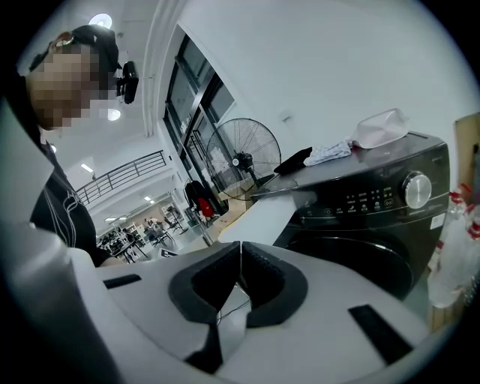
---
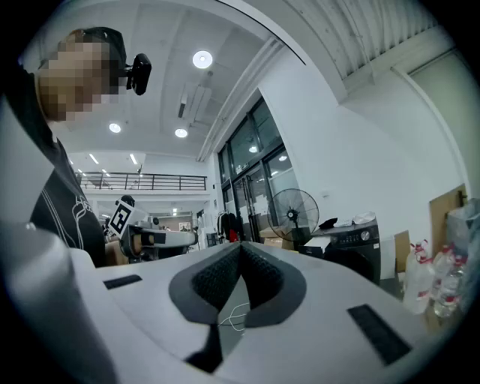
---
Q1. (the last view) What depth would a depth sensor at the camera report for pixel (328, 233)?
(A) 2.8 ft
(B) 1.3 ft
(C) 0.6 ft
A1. (A)

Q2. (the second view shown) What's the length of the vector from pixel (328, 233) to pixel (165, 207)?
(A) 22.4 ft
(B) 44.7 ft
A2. (A)

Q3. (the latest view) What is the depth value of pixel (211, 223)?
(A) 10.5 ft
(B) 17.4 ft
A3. (B)

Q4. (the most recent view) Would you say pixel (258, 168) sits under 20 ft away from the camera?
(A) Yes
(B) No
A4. (A)

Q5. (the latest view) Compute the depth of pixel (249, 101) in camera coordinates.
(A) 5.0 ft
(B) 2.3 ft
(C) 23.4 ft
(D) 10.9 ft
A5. (D)

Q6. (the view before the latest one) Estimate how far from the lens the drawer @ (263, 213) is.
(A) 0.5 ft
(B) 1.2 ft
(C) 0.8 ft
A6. (B)

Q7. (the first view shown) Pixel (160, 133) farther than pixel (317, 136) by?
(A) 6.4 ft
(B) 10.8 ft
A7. (B)

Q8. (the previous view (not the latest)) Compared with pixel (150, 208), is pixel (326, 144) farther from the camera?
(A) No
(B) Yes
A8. (A)

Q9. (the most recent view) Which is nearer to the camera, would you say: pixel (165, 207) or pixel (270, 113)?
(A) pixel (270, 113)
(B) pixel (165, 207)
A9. (A)

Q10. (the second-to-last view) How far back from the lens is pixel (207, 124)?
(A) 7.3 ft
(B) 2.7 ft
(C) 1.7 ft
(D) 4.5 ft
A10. (A)

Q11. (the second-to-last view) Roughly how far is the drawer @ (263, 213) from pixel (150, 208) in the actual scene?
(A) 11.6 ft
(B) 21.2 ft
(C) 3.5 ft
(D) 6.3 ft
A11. (B)

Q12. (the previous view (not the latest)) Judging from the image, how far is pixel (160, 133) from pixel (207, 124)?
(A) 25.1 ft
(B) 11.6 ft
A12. (B)

